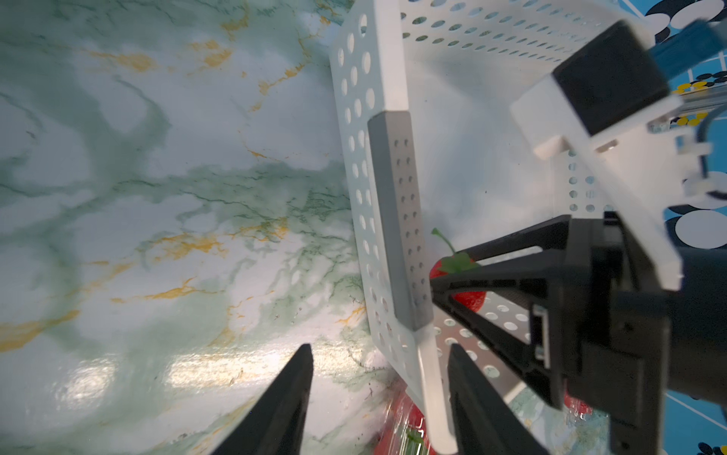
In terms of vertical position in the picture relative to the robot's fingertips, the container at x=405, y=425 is further down.
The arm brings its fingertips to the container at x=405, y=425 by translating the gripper 2.3 centimetres right, 13.2 centimetres down and 4.2 centimetres forward.
